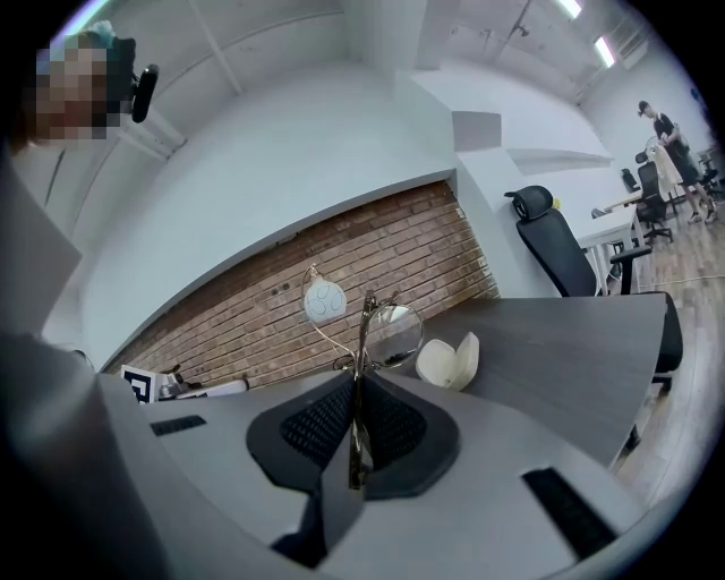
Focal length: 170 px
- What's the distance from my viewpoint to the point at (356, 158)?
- 75.3 centimetres
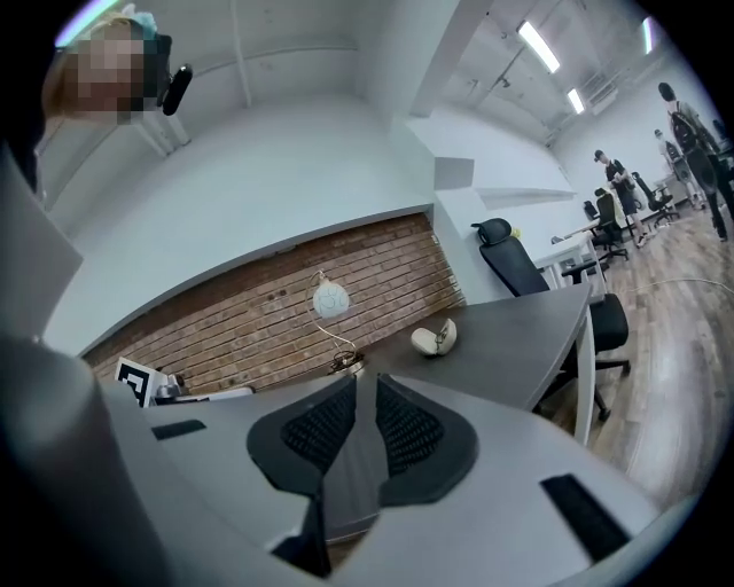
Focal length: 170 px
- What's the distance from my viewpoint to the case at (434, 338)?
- 50.5 centimetres
